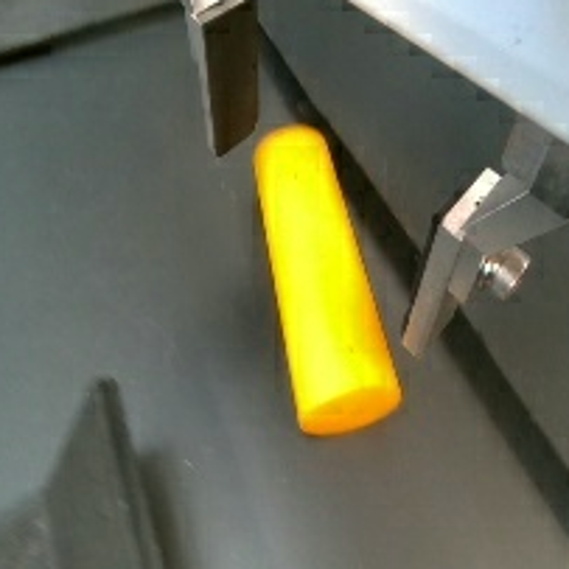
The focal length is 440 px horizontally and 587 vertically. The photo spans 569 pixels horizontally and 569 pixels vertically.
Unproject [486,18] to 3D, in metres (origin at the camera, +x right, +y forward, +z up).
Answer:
(0.031, 0.067, 0.031)

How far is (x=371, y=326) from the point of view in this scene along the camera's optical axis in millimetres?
148

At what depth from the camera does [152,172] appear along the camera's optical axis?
215 millimetres

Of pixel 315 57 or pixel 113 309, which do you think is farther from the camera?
pixel 315 57

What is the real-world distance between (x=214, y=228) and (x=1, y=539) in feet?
0.380

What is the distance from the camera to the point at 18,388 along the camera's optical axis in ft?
0.518

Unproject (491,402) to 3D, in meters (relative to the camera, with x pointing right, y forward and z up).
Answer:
(0.076, 0.158, -0.032)

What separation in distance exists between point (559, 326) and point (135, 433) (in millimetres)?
145

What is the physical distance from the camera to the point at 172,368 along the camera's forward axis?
16.3 centimetres

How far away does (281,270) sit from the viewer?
0.164 meters

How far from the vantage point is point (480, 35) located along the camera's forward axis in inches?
2.72

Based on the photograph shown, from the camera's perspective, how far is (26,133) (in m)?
0.228

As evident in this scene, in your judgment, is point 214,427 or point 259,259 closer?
point 214,427

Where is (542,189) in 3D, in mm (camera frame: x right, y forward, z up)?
(54, 91, 15)

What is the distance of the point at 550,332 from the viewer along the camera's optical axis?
14.4 centimetres

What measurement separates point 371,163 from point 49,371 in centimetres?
14.6

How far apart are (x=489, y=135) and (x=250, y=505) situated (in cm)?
13.4

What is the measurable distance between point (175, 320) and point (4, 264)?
0.257 feet

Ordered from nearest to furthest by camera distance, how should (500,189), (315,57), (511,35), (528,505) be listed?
(511,35) < (500,189) < (528,505) < (315,57)

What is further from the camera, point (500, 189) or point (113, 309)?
point (113, 309)

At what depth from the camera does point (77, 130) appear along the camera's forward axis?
229 mm

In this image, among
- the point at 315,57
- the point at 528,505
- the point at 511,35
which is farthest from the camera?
the point at 315,57

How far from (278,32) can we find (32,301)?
167 mm
